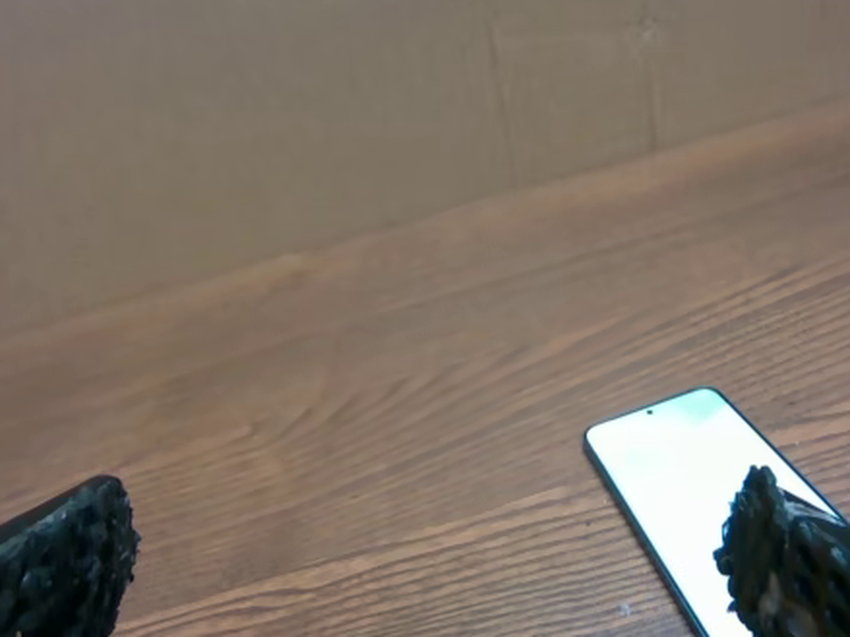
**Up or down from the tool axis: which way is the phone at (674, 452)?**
down

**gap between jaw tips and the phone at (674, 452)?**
9.2 inches

